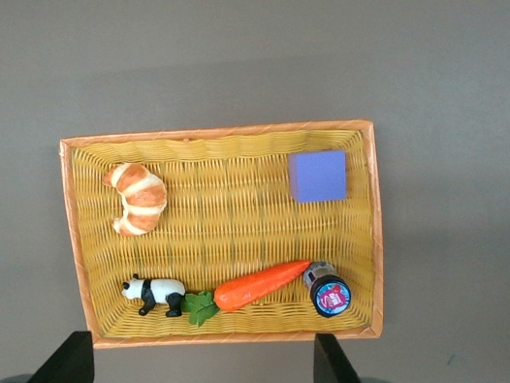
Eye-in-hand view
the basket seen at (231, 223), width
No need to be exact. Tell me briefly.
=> Around 280 millimetres across.
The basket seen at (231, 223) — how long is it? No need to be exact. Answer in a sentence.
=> It's 396 millimetres long.
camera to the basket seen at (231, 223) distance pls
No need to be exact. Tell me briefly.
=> Estimated at 540 millimetres.
